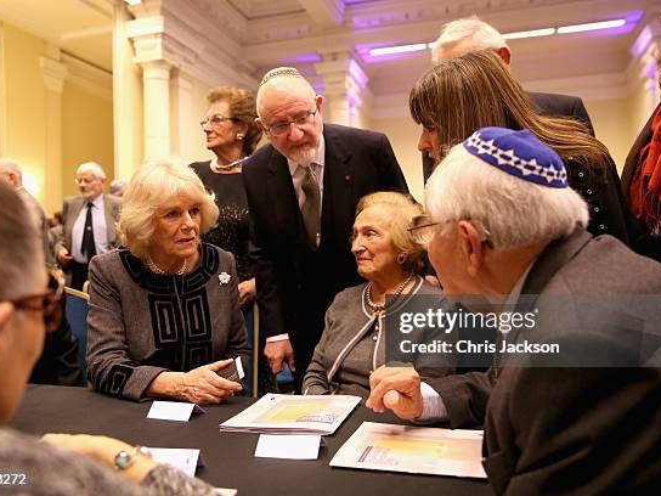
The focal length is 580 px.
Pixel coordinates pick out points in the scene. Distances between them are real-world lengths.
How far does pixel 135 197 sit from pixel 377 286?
985mm

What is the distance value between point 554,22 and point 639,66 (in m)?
2.15

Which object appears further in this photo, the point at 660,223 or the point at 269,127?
the point at 269,127

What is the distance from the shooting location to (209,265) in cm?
228

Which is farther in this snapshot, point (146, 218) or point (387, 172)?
point (387, 172)

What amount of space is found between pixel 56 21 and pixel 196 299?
26.5 ft

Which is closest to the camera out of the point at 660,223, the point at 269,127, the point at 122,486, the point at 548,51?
the point at 122,486

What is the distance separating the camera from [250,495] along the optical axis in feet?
3.68

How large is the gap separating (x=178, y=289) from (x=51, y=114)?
331 inches

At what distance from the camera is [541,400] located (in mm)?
900

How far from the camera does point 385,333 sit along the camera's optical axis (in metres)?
2.06

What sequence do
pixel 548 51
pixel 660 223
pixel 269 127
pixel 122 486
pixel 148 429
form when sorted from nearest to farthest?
pixel 122 486, pixel 148 429, pixel 660 223, pixel 269 127, pixel 548 51

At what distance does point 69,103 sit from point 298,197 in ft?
29.3

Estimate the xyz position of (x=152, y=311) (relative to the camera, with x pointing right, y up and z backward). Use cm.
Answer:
(-65, -23, -209)

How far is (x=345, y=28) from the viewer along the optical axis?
345 inches

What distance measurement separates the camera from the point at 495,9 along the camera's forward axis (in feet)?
26.6

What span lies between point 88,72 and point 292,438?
10.6m

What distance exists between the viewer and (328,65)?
9087mm

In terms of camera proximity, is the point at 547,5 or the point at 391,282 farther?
the point at 547,5

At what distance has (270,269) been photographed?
8.87 ft

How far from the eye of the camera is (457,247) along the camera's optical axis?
3.95ft

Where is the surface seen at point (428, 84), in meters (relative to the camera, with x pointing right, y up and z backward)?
(0.29, 0.49, -1.75)

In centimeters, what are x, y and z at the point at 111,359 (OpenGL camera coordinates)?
(-74, -38, -194)
